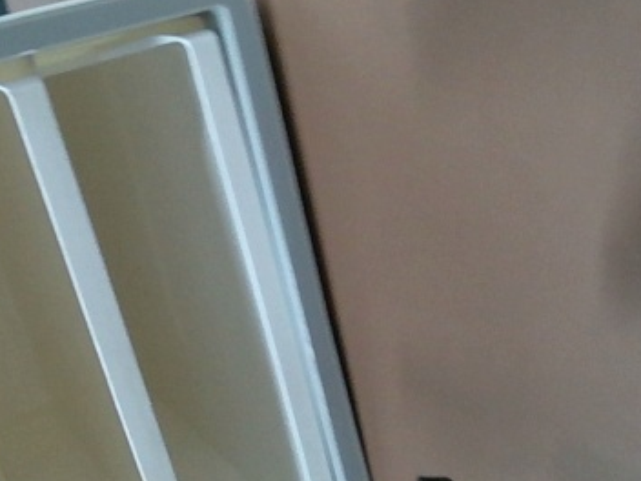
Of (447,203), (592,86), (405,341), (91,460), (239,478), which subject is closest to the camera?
(592,86)

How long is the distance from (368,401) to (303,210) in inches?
3.31

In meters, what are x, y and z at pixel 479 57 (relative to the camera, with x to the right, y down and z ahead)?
(0.040, -0.047, 0.185)

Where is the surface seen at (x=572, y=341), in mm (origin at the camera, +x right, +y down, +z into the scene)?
(66, 27, 191)

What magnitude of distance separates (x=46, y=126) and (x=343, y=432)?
0.580 feet

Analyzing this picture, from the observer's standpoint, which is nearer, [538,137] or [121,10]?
[538,137]

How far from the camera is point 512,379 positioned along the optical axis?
0.216m

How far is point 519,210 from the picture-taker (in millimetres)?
192

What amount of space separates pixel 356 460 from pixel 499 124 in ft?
0.595

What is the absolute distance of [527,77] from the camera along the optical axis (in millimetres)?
175

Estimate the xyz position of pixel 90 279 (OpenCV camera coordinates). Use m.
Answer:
(-0.081, 0.014, 0.241)

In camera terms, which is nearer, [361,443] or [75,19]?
[75,19]

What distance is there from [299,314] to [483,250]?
10.1cm

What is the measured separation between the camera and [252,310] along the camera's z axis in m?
0.310

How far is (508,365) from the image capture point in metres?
0.216

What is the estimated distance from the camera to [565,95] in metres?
0.168

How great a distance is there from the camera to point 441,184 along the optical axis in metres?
0.214

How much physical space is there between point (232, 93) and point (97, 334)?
101 millimetres

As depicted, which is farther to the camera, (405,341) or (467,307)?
(405,341)

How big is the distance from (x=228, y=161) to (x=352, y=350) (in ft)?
0.306

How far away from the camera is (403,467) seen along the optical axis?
290mm

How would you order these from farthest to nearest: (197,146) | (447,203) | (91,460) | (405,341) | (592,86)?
(91,460), (197,146), (405,341), (447,203), (592,86)

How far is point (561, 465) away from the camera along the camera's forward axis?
0.211m
